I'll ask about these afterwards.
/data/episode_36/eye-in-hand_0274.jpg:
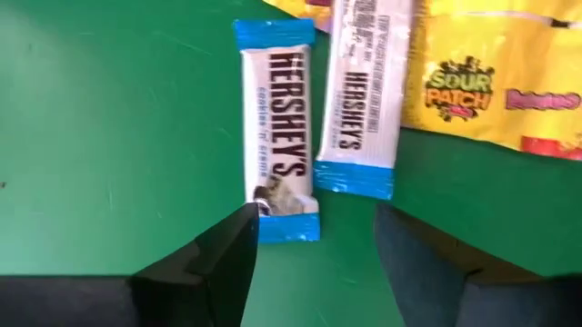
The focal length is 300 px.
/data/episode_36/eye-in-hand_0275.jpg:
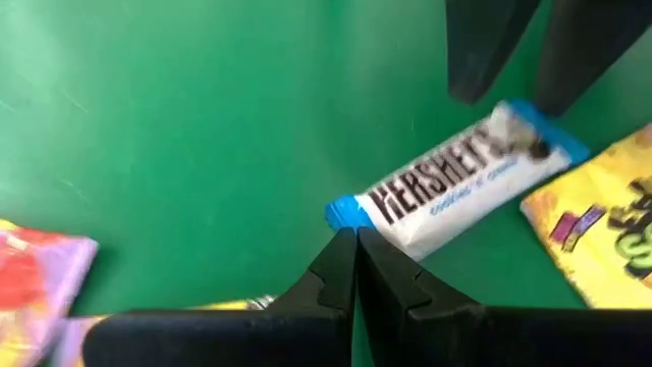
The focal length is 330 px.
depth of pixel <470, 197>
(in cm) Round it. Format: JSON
{"value_cm": 11}
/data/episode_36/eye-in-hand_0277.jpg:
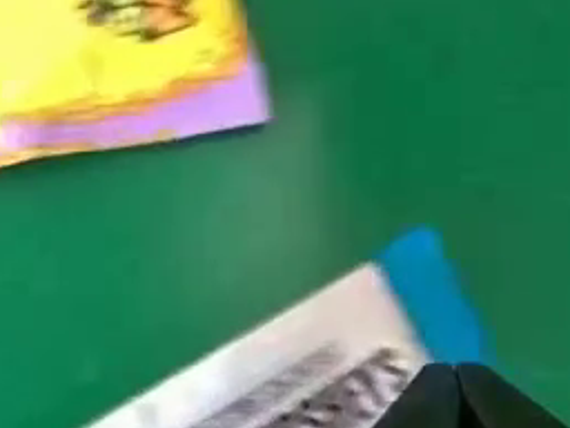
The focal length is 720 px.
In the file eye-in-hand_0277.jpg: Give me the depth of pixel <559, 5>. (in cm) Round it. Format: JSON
{"value_cm": 15}
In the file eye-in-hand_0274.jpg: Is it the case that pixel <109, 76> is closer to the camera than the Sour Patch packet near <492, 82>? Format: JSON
{"value": false}
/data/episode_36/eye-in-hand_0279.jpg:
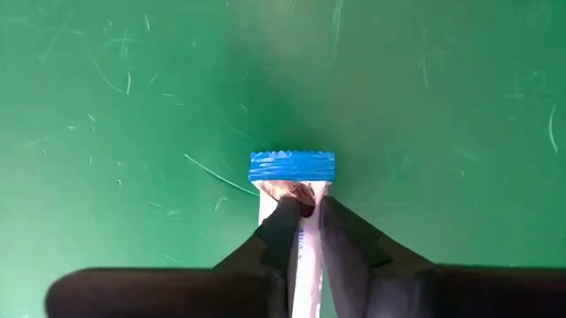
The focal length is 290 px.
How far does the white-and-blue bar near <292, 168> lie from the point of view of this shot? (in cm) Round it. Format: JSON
{"value_cm": 11}
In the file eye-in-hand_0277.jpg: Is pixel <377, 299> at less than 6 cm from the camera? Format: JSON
{"value": false}
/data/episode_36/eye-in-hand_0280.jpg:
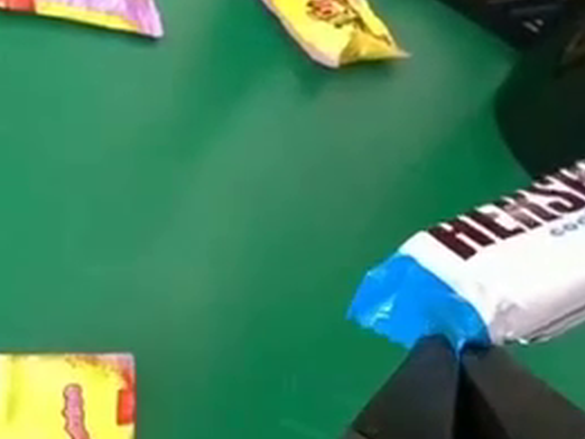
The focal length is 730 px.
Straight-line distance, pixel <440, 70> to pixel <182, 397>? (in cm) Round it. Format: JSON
{"value_cm": 27}
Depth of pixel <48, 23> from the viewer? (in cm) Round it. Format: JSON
{"value_cm": 34}
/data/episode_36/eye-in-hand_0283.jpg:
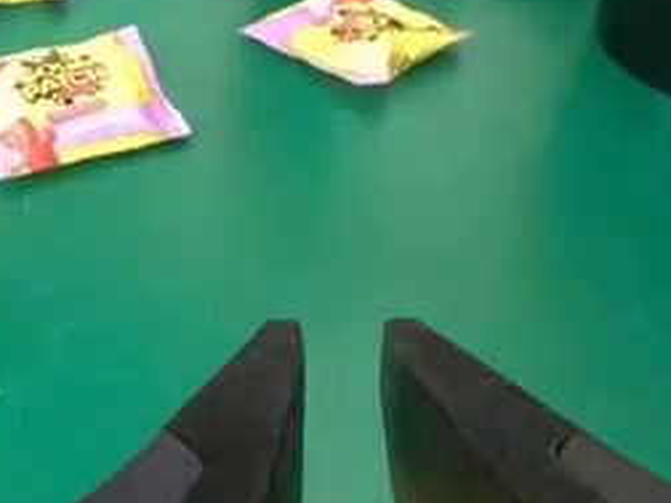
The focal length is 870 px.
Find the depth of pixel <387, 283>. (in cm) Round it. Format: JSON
{"value_cm": 31}
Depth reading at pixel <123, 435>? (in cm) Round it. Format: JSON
{"value_cm": 26}
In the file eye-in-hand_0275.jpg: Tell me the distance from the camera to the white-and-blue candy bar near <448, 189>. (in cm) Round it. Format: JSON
{"value_cm": 11}
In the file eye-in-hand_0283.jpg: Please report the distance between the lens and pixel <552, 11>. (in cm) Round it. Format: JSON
{"value_cm": 45}
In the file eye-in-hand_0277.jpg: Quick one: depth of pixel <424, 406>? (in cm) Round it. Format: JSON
{"value_cm": 8}
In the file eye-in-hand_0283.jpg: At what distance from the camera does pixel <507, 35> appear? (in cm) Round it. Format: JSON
{"value_cm": 43}
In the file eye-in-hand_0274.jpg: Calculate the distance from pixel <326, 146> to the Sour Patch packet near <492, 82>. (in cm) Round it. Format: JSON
{"value_cm": 7}
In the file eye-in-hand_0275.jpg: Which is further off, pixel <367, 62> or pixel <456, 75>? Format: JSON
{"value": "pixel <367, 62>"}
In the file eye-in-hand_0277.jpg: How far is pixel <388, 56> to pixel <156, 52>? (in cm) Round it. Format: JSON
{"value_cm": 4}
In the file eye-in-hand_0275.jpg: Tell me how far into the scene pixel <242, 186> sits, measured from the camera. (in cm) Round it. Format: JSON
{"value_cm": 13}
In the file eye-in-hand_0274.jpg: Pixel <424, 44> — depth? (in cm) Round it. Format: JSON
{"value_cm": 12}
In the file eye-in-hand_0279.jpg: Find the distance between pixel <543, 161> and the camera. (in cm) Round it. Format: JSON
{"value_cm": 13}
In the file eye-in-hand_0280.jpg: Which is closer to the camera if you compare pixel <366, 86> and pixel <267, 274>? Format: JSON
{"value": "pixel <267, 274>"}
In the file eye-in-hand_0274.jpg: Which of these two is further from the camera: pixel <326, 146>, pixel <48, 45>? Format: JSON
{"value": "pixel <48, 45>"}
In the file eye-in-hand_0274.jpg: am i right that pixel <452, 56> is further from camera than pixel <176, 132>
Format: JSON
{"value": false}
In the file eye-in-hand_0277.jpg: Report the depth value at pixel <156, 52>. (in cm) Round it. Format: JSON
{"value_cm": 14}
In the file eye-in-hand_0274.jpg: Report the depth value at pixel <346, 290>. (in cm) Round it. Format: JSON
{"value_cm": 13}
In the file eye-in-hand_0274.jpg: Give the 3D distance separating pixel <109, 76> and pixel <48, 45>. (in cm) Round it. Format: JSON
{"value_cm": 4}
